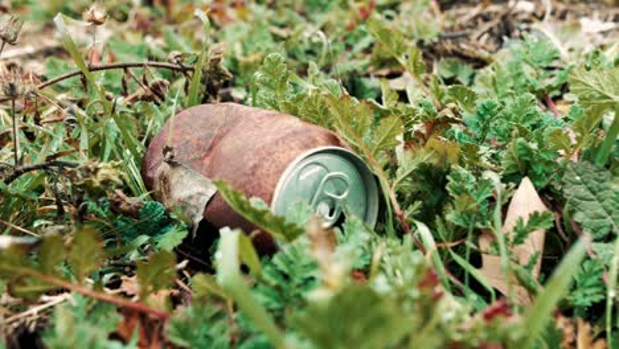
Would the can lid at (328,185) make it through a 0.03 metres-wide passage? No
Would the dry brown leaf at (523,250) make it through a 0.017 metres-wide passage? No
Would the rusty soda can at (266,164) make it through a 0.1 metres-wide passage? Yes
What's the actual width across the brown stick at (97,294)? 0.003 metres
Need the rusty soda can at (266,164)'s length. 0.119 metres
